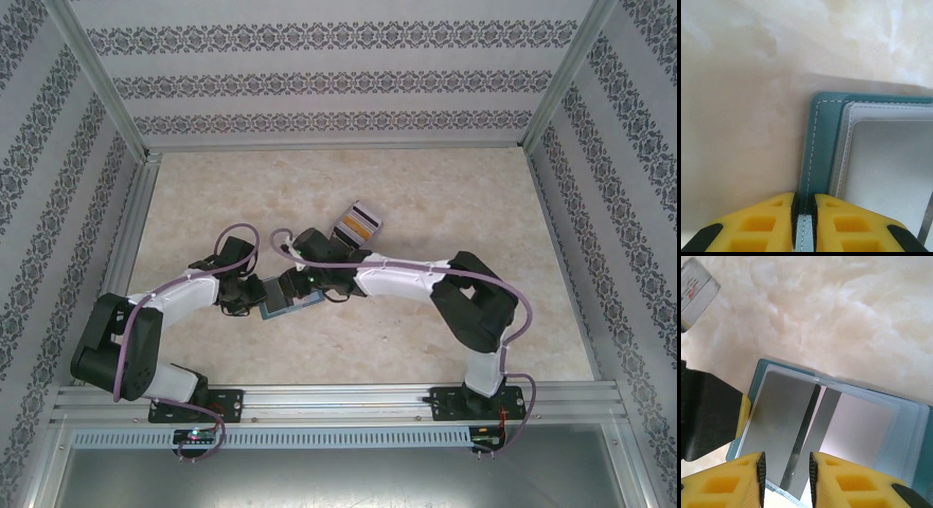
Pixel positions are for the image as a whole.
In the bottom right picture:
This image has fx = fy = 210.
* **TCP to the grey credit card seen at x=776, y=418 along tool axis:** 8.4 centimetres.
